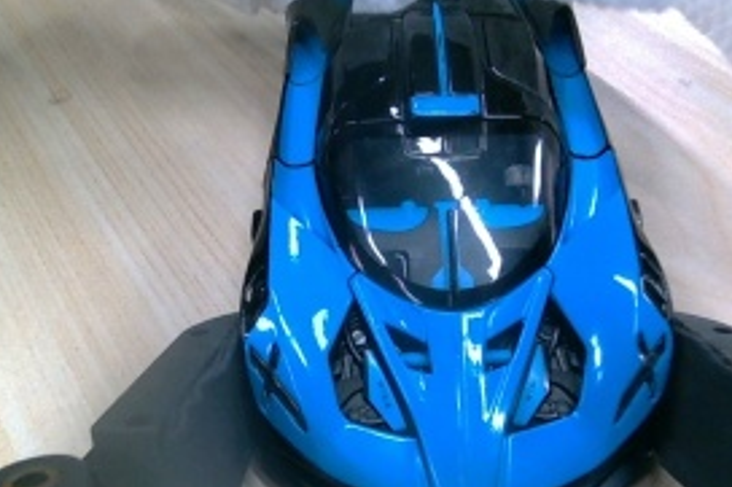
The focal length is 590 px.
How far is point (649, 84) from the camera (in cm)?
15.0
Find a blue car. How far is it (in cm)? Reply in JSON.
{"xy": [458, 337], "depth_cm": 7.9}
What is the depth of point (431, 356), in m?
0.078
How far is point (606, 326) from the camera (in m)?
0.079
